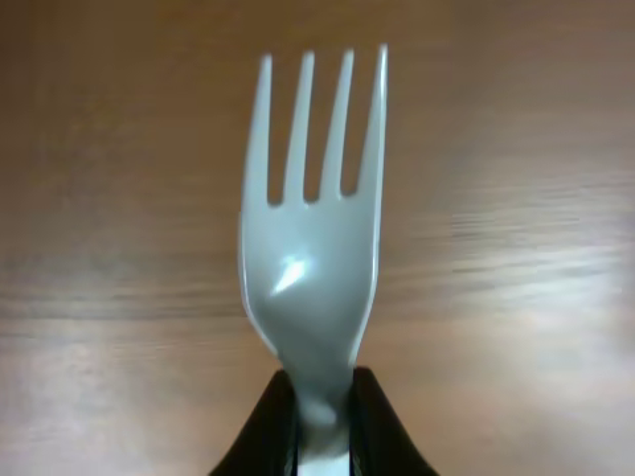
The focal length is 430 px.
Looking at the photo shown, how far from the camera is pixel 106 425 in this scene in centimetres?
22.7

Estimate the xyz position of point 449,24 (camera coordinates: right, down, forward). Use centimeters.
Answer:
(4.9, -7.9, 15.7)

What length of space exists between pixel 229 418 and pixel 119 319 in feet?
0.269

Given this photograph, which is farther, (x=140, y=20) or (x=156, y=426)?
(x=156, y=426)

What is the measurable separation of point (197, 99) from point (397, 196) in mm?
89

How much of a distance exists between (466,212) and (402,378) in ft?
0.327

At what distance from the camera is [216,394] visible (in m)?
0.225

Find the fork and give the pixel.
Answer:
(314, 265)

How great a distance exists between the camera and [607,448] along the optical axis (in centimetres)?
28.1

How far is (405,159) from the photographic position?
178 mm

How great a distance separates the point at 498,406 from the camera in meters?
0.251

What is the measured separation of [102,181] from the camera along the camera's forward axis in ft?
0.561

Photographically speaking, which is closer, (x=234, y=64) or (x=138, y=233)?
(x=234, y=64)

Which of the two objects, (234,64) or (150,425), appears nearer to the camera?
(234,64)

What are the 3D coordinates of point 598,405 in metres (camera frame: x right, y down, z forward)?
(0.175, 0.104, 0.260)

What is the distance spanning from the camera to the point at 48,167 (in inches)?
6.55

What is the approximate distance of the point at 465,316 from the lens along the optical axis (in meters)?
0.218

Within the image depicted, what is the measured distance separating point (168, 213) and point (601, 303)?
0.222 meters
